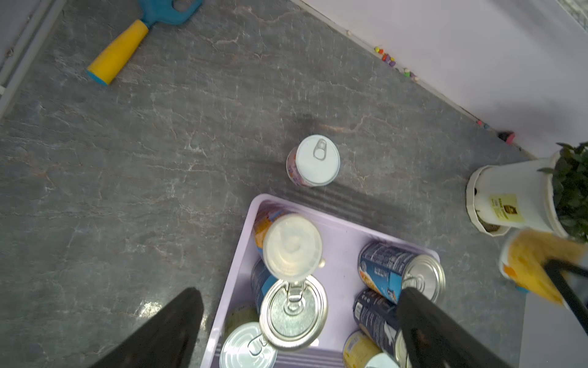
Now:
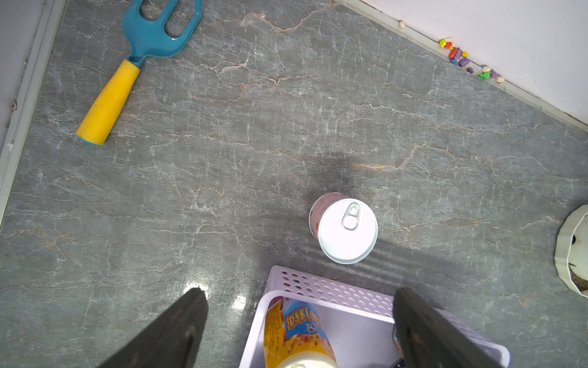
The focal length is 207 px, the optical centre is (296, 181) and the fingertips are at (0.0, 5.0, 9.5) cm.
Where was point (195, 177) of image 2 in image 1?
[190, 122]
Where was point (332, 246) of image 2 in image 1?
[306, 171]
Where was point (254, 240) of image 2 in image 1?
[240, 180]
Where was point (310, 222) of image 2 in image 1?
[287, 166]
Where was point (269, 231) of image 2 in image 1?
[253, 172]
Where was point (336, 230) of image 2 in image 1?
[309, 159]
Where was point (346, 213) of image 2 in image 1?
[316, 147]
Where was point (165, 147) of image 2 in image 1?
[165, 95]
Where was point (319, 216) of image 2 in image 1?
[295, 151]
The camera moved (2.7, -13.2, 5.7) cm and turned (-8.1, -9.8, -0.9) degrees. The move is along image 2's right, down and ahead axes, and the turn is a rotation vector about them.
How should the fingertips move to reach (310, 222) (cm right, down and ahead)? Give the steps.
Same point in image 1: (287, 166)
Lens distortion: small
Corrected for the turn = (287, 166) rotated by (8.1, 9.8, 0.9) degrees = (323, 136)
Disparity in y = 136 - 222 = -86 px
Pixels from centre = 136 - 181 = -45 px
Depth = (focal length × move down - pixels from centre × move ahead) / disparity = (207 × (-13.2) - (-45) × 5.7) / (-86) = (-2732.4 - (-256.5)) / (-86) = -2475.9 / (-86) = 28.8 cm
Right of the camera ≈ 2.0 cm
Down from the camera ≈ 5.4 cm
From the fingertips = (right, down, depth) - fingertips = (2.0, 5.4, 28.8) - (0.0, 5.0, 9.5) = (2.0, 0.4, 19.3) cm
Is that point where the fingertips would close? no
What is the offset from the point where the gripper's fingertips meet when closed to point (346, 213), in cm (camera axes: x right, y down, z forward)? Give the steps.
Same point in image 1: (316, 147)
Lens distortion: small
Corrected for the turn = (316, 147) rotated by (8.1, 9.8, 0.9) degrees = (355, 115)
Disparity in y = 115 - 213 = -98 px
Pixels from centre = 115 - 181 = -66 px
Depth = (focal length × move down - pixels from centre × move ahead) / disparity = (207 × (-13.2) - (-66) × 5.7) / (-98) = (-2732.4 - (-376.2)) / (-98) = -2356.2 / (-98) = 24.0 cm
Right of the camera ≈ 5.8 cm
Down from the camera ≈ 3.5 cm
From the fingertips = (right, down, depth) - fingertips = (5.8, 3.5, 24.0) - (0.0, 5.0, 9.5) = (5.8, -1.5, 14.5) cm
Is that point where the fingertips would close? no
